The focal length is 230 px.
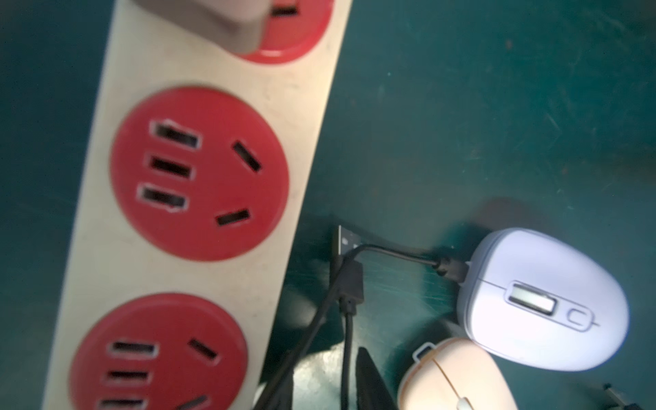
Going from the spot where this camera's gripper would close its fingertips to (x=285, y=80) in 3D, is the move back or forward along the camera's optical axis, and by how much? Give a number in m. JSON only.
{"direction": "back", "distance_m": 0.039}

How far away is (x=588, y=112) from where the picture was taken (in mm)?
131

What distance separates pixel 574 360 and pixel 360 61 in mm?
158

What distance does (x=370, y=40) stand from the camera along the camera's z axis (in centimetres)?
8.8

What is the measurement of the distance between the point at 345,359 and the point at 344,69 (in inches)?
4.06

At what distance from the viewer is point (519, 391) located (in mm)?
149

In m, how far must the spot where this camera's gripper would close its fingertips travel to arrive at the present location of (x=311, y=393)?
0.022

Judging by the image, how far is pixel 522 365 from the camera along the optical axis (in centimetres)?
14.6

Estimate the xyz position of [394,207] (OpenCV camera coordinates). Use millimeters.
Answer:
(31, -6, 101)

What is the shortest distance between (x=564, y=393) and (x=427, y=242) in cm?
17.6

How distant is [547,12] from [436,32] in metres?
0.067

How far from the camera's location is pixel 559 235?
13.8 centimetres

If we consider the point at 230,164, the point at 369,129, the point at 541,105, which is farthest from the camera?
the point at 541,105

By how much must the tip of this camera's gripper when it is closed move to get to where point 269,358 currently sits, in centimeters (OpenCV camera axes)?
(-2.2, 0.1, -0.3)

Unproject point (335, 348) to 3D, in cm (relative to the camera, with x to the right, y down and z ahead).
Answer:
(0.5, 5.2, 10.2)

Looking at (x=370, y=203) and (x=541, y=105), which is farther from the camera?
(x=541, y=105)

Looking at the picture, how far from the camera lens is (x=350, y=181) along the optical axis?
9.3 cm

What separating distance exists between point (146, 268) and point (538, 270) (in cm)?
14.3

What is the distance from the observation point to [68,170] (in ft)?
0.217

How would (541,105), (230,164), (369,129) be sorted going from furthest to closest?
(541,105)
(369,129)
(230,164)

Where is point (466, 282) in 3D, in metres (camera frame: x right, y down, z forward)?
(0.070, 0.027, 0.111)

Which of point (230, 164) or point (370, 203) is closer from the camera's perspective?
point (230, 164)

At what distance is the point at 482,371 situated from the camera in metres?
0.109

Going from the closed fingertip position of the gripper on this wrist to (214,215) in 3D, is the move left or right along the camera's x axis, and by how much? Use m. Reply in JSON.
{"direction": "left", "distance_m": 0.025}

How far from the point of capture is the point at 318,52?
0.192ft

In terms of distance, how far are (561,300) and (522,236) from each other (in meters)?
0.030
